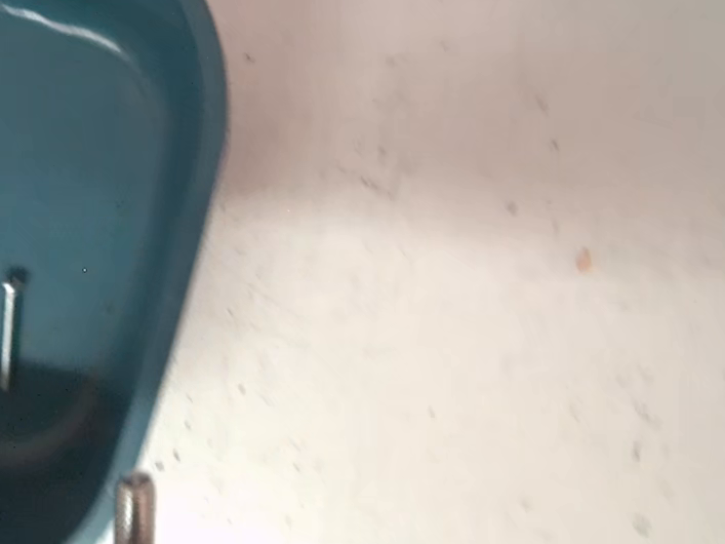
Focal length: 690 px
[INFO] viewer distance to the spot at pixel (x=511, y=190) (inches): 9.4
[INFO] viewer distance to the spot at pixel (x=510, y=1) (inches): 9.3
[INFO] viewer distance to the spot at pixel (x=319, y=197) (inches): 8.9
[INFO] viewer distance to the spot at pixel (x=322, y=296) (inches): 9.0
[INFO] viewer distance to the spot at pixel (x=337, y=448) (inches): 9.1
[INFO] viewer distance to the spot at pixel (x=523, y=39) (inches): 9.3
